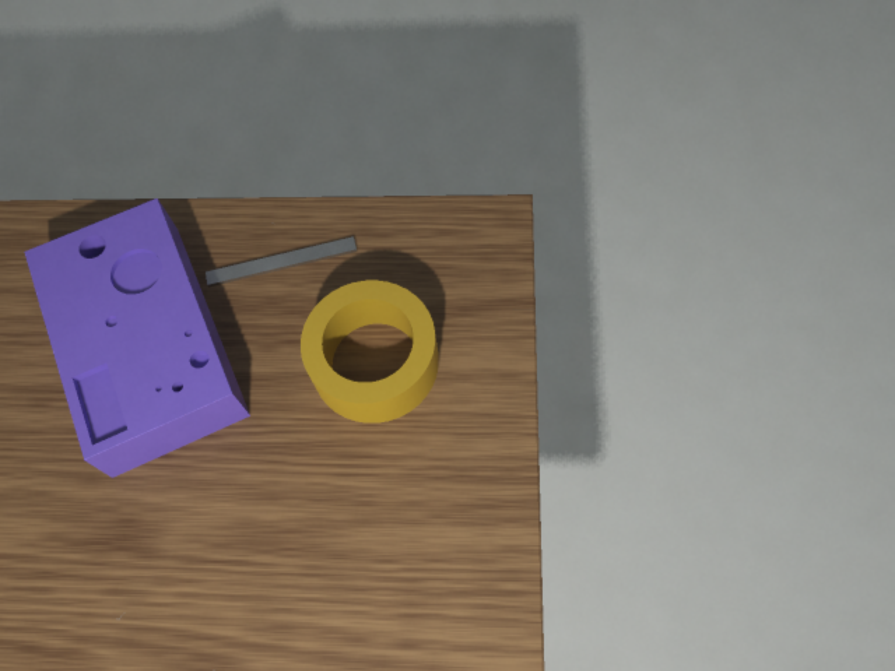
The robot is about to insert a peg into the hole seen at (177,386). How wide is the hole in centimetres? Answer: 0.9 cm.
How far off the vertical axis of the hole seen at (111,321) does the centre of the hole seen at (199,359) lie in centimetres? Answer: 8.8 cm.
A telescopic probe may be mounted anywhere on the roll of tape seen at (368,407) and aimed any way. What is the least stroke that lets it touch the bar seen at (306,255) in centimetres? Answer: 5.9 cm.
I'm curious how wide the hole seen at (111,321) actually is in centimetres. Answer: 1.0 cm.
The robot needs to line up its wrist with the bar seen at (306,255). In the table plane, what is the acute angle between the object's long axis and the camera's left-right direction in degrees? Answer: 14°.
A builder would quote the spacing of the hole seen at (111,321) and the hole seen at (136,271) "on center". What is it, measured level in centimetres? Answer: 5.0 cm.
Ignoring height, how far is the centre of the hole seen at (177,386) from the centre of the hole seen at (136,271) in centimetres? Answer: 12.0 cm.
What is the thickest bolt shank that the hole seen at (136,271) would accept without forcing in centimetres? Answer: 4.5 cm.
